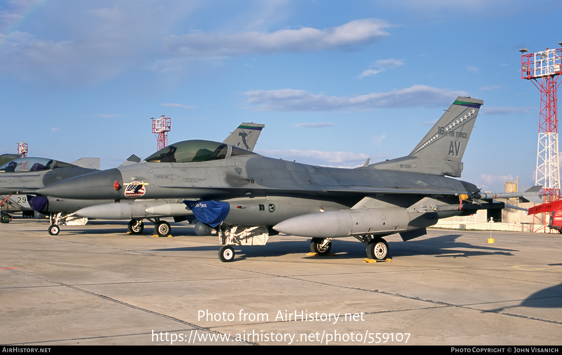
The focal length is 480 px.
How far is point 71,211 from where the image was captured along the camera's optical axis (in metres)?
20.8

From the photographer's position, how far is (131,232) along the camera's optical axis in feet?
68.5

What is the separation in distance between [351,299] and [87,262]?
657 centimetres

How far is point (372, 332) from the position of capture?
518 cm

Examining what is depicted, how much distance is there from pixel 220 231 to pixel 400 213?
446 cm

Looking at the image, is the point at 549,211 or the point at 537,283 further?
the point at 537,283

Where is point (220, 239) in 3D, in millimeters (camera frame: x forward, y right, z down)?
(11594, -1460, 1494)

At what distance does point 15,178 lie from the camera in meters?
21.0

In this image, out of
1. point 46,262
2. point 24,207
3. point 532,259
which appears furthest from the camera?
point 24,207

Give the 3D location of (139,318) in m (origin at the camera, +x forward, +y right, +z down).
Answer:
(5.60, -1.64, 1.64)

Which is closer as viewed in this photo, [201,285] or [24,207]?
[201,285]

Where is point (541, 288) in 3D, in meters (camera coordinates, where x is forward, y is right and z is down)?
(8.34, 4.49, 1.92)

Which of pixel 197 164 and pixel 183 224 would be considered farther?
pixel 183 224

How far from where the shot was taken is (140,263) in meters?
10.7

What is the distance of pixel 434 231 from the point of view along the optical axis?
27500 mm

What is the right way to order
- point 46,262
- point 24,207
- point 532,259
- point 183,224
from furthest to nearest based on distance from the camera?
point 183,224 → point 24,207 → point 532,259 → point 46,262

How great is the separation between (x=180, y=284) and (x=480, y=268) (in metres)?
6.98

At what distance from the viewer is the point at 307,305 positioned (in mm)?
6559

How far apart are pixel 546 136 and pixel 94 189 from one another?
33659 millimetres

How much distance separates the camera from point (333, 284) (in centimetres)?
835

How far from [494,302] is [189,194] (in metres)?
6.82

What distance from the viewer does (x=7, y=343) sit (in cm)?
445

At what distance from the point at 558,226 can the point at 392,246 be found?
33.5 ft
